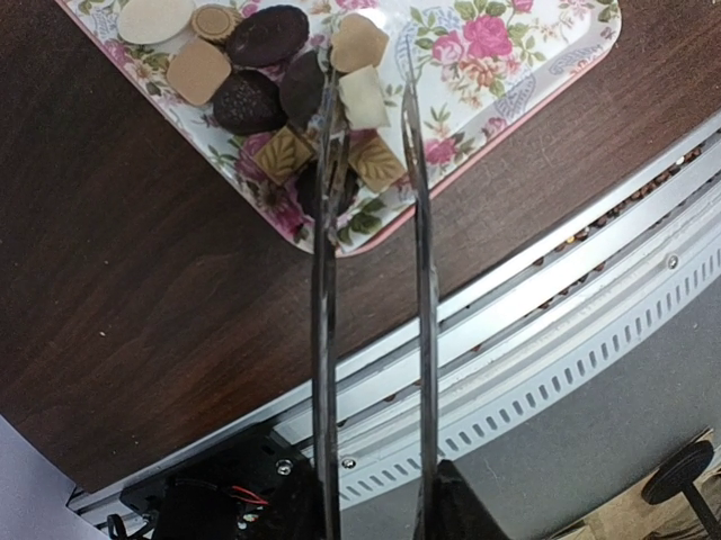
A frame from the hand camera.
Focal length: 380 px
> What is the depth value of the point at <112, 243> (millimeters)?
about 182 millimeters
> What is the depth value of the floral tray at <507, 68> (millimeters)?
about 158 millimeters
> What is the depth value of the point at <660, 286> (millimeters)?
about 221 millimeters
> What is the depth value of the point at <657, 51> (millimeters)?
about 158 millimeters
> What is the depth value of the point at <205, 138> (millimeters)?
about 152 millimeters
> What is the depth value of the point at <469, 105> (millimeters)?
about 165 millimeters
